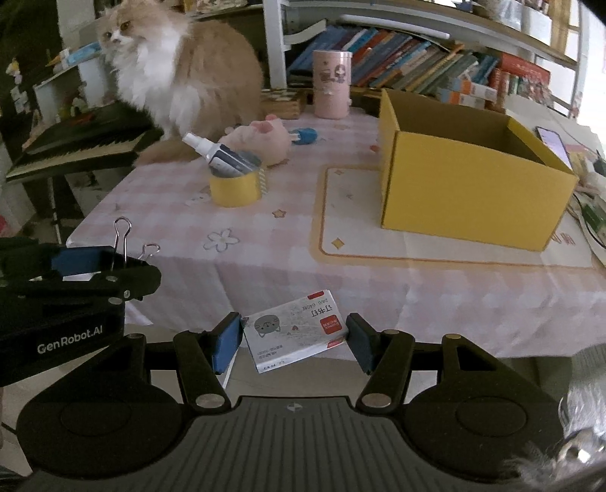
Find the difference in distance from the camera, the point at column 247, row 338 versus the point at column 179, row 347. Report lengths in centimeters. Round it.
5 centimeters
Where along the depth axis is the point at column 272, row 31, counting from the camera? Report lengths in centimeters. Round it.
56 centimeters
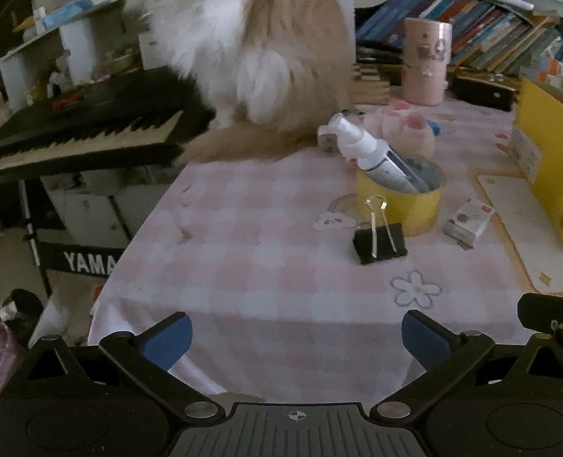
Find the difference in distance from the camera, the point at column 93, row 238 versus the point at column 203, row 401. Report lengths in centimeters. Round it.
114 centimeters
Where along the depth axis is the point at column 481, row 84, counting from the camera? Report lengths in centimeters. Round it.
51 centimeters
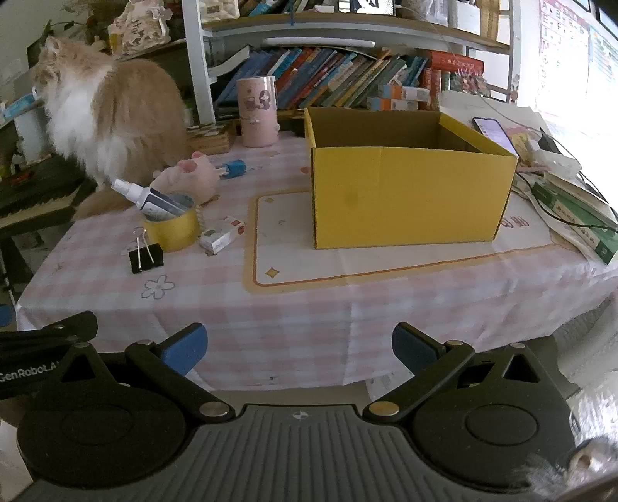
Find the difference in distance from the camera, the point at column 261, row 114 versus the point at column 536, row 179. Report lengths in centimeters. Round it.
16 centimeters
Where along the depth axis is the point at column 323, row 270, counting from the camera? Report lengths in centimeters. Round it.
30 centimeters
